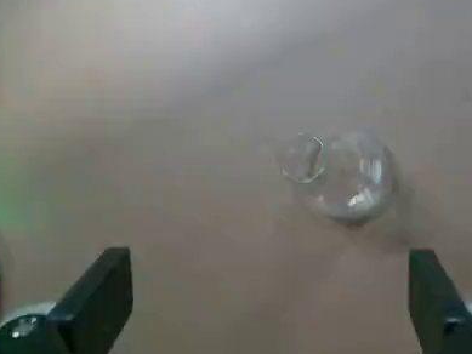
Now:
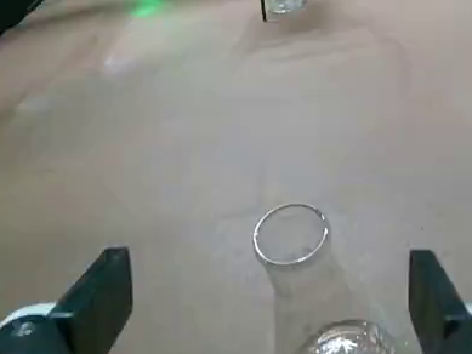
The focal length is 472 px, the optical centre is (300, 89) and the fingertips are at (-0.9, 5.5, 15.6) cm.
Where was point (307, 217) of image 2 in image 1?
[306, 147]
